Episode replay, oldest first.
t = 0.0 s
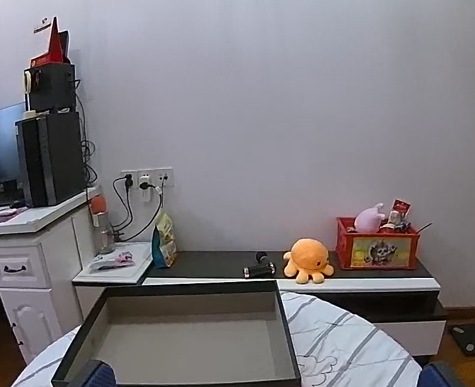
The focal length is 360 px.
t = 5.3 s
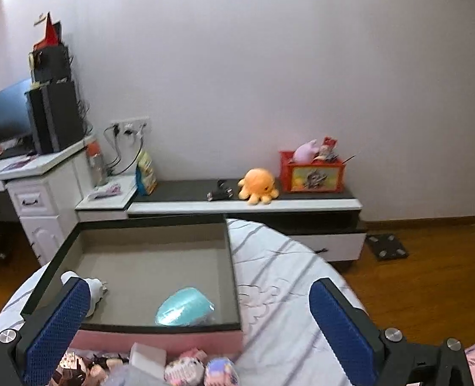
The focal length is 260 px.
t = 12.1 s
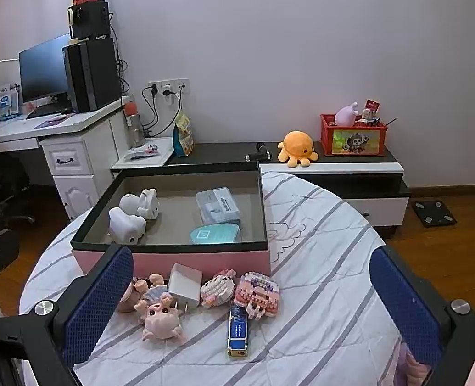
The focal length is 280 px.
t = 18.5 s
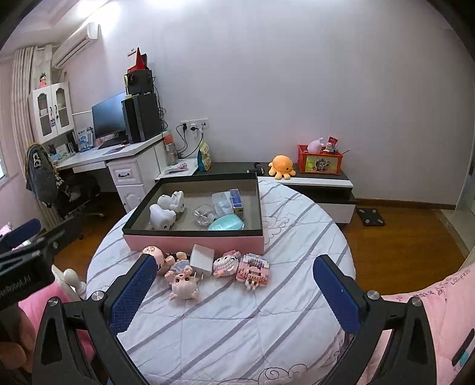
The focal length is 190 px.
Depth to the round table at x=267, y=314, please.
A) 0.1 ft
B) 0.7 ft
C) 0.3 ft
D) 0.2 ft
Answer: B)
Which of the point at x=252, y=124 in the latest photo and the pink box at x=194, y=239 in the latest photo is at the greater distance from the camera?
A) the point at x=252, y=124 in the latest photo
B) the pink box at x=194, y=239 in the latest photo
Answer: A)
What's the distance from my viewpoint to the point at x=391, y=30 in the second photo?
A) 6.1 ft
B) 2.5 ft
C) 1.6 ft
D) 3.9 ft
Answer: D)
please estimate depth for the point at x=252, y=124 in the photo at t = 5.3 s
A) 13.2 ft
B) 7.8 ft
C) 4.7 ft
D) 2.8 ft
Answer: C)
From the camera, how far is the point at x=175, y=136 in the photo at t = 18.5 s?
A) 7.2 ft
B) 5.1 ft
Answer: B)
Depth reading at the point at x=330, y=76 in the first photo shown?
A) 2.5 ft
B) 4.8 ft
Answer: B)
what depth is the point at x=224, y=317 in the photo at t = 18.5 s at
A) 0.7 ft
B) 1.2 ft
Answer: A)
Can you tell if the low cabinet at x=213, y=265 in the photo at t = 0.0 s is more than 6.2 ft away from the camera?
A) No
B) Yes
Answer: A)
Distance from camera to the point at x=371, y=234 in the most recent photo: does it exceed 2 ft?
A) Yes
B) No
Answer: A)
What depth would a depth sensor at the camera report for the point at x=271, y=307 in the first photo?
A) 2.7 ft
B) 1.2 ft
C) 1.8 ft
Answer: C)
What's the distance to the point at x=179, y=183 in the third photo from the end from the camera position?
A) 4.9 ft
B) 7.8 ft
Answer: A)
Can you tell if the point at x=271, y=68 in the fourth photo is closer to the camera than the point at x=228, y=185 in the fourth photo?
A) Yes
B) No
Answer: B)
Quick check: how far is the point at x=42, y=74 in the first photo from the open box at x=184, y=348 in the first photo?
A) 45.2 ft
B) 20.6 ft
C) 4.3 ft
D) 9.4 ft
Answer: C)
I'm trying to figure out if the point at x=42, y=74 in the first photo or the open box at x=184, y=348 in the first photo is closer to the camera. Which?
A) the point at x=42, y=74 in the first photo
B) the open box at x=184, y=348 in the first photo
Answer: B)
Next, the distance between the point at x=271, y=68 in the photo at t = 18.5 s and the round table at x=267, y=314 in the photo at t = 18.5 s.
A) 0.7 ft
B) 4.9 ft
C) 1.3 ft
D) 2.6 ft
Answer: B)
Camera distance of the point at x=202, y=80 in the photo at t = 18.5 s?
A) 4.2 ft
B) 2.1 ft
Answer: A)
